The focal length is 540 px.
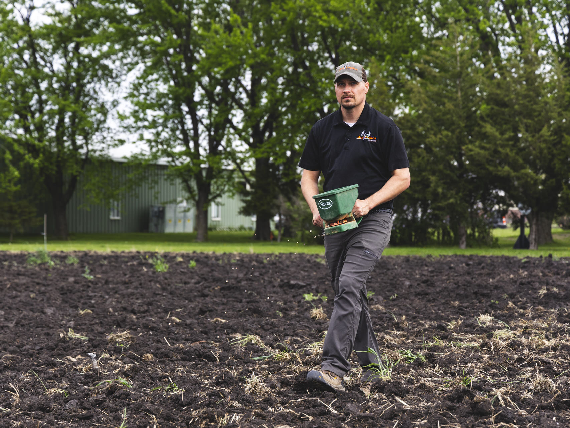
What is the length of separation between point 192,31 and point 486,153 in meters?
16.8

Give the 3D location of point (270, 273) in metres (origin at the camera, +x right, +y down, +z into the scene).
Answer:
(-0.24, 0.97, 8.85)

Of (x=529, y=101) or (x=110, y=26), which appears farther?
(x=110, y=26)

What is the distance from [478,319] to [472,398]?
8.07ft

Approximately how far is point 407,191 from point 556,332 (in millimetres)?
14034

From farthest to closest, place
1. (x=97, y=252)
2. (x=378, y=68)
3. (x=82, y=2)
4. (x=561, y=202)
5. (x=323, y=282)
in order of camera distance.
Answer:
(x=82, y=2) → (x=378, y=68) → (x=561, y=202) → (x=97, y=252) → (x=323, y=282)

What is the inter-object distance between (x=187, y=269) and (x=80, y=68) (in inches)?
887

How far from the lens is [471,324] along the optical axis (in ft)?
17.9

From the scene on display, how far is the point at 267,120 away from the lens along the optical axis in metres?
27.8

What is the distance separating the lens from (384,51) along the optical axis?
73.8ft

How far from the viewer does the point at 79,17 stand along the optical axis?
28660 mm

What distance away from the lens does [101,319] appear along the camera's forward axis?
19.1ft

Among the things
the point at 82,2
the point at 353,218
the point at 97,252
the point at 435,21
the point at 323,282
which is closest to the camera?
the point at 353,218

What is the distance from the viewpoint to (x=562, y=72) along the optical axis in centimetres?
1801

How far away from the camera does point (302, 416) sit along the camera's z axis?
10.3 ft

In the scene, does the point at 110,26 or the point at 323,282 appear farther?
the point at 110,26

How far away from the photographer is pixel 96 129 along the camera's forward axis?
95.1ft

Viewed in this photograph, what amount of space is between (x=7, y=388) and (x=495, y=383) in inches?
131

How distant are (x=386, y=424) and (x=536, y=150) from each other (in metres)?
15.6

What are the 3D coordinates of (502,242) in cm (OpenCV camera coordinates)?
(865, 115, 2182)

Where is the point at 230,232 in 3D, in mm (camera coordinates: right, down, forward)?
(-4223, 1428, 41757)

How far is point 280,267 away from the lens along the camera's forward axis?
9.55 metres

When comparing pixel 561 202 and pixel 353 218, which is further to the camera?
pixel 561 202
